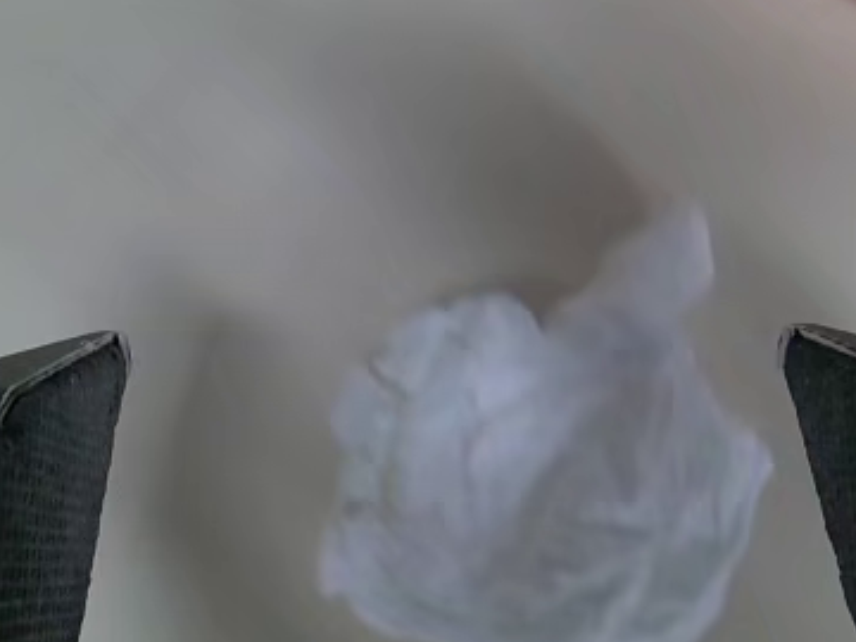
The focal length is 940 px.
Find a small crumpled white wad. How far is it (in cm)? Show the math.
Location: (550, 476)
Opposite edges: (327, 530), (735, 418)
Apparent size = √((735 - 327)² + (530 - 418)²) = 423 px
Actual size ≈ 5.2 cm
Depth = focal length · actual size / apparent size = 940 · 5.2 / 423 = 11.6 cm
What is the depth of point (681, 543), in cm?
10.5
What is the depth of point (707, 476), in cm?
10.8
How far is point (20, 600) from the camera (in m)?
0.072
